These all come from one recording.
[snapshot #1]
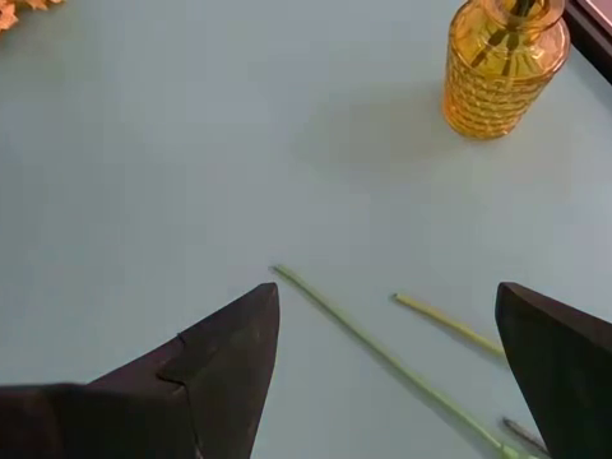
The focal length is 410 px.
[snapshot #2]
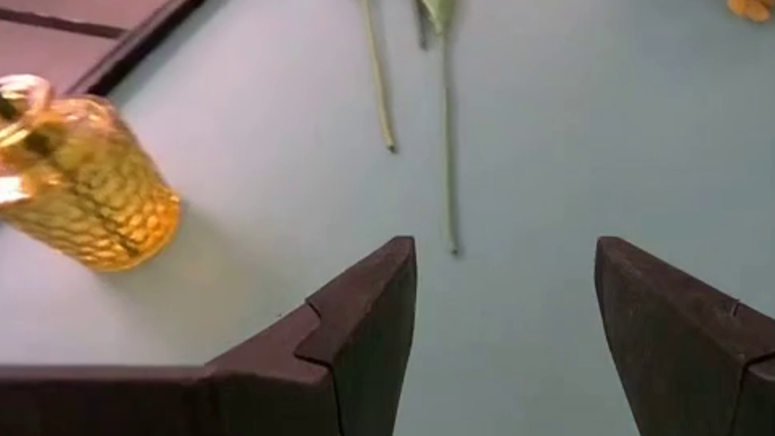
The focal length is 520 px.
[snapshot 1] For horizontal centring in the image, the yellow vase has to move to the left.
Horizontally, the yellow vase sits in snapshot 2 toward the left.
